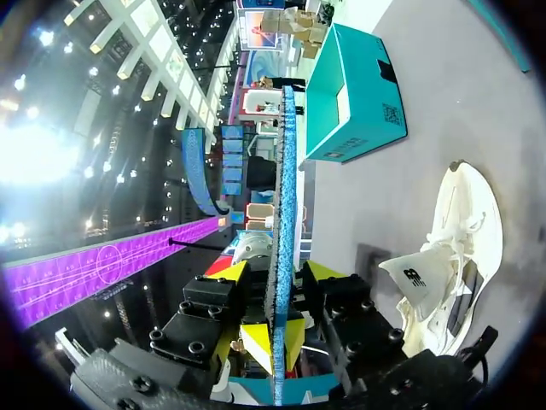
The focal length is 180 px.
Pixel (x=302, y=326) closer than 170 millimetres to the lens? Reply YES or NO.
YES
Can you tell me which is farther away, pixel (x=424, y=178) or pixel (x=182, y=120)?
Pixel (x=182, y=120)
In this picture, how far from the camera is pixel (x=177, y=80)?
Around 5256 millimetres
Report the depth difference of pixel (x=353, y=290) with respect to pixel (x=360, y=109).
Around -192 millimetres
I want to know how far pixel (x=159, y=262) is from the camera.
Around 5994 millimetres
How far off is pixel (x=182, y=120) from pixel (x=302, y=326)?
Around 7933 millimetres
